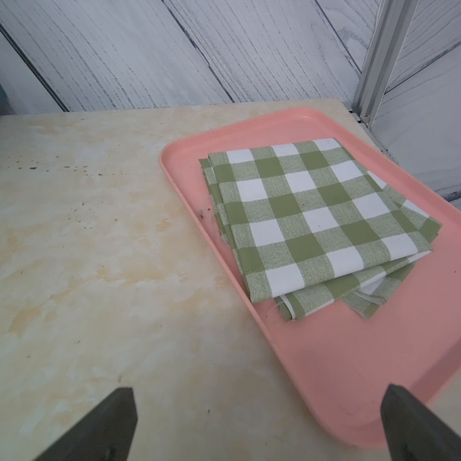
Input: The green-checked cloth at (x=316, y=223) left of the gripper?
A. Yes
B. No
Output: B.
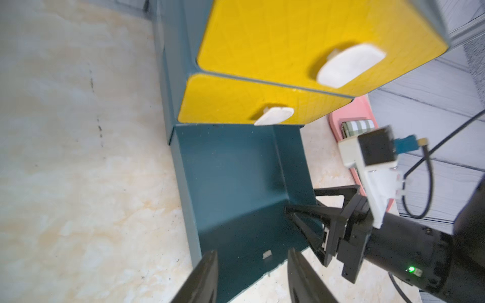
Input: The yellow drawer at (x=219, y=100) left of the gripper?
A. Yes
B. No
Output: A.
